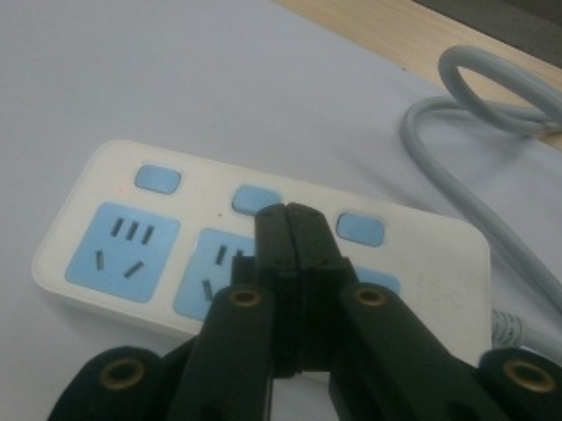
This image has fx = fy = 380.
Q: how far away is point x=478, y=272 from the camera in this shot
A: 148 millimetres.
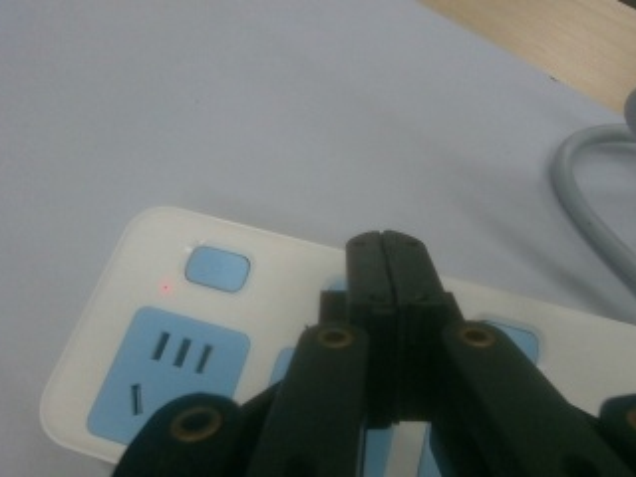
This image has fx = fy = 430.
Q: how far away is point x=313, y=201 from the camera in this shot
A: 169 millimetres.
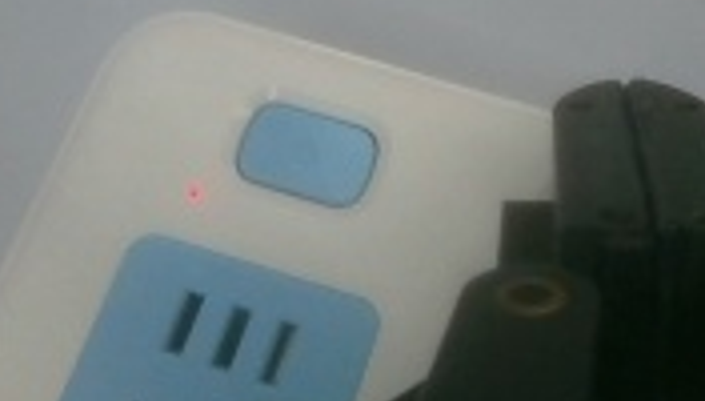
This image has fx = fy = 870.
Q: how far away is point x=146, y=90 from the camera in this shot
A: 127 millimetres.
